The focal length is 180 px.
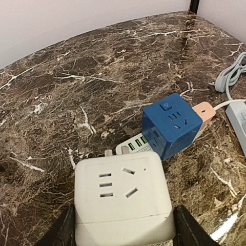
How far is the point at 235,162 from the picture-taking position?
268 mm

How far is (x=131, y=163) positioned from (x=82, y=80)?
1.052 ft

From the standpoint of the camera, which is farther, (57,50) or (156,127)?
(57,50)

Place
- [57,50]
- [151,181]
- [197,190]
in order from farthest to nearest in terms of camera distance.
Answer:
[57,50]
[197,190]
[151,181]

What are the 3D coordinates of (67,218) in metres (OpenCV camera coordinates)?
(-0.029, 0.050, 0.079)

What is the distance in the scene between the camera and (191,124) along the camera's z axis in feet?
0.674

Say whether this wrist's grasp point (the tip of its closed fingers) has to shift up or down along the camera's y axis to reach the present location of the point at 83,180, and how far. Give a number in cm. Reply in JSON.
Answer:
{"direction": "up", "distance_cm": 2.0}

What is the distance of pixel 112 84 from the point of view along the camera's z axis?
0.373 meters

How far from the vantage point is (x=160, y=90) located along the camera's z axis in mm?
362

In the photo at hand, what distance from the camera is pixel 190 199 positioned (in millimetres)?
240

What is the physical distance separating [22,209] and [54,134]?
0.147 meters

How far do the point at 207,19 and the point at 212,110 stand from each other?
2.144 ft

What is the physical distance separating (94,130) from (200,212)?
22.5 cm

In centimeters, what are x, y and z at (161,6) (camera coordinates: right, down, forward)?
(15.9, -48.0, 60.4)

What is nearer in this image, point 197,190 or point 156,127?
point 156,127

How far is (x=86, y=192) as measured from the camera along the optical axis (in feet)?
0.305

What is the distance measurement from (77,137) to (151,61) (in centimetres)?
26.2

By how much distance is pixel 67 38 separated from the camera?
20.57 inches

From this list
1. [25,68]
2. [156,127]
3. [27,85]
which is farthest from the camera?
[25,68]

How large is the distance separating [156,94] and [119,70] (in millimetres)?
109

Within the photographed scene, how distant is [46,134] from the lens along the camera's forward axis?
1.008ft

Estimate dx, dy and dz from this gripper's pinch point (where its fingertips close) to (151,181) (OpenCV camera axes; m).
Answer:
(0.014, -0.021, 0.003)

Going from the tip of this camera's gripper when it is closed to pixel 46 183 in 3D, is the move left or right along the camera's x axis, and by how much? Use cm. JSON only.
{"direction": "left", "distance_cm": 12.7}

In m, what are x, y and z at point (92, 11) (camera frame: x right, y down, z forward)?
(-0.102, -0.367, 0.497)

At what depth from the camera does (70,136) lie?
30.6 cm

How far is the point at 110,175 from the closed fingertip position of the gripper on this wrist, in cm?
2.6

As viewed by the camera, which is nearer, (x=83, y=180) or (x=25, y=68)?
(x=83, y=180)
